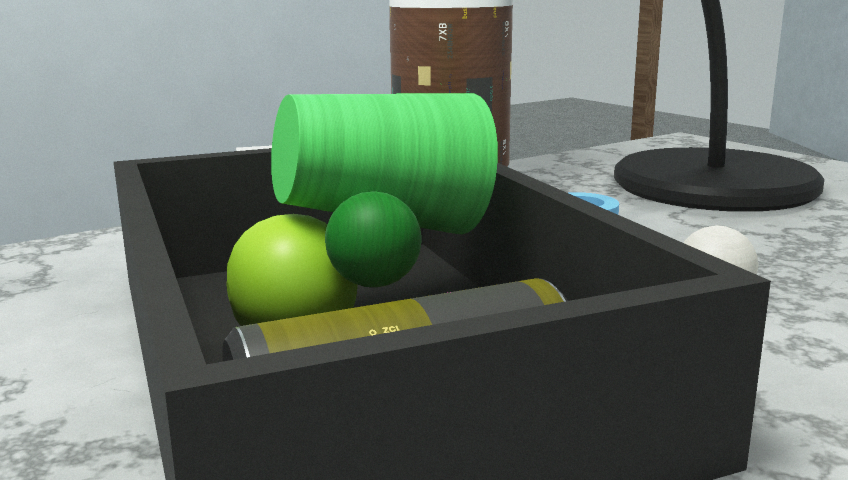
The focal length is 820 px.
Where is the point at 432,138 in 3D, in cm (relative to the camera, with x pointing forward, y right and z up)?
(37.6, 0.4, 4.7)

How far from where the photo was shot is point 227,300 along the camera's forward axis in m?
0.461

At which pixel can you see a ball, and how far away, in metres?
[373,239], 0.345 metres

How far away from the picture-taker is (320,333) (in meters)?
0.292

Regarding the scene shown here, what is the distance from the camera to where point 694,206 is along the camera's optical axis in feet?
2.096

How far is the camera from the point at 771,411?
0.344 metres

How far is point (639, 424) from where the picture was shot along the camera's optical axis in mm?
277

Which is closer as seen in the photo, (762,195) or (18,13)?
(762,195)

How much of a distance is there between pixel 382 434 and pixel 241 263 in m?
0.157

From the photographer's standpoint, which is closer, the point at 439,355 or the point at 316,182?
the point at 439,355

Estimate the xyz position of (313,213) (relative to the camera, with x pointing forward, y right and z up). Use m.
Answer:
(0.517, -0.070, 0.017)

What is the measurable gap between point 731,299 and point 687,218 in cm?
35.4

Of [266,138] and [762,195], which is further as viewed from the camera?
[266,138]

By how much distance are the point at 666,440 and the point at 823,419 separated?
0.097 metres

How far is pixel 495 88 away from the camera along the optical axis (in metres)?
0.573

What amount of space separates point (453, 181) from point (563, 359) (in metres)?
0.144

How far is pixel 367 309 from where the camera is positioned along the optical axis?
1.015ft

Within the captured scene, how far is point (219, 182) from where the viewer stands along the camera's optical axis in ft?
1.604
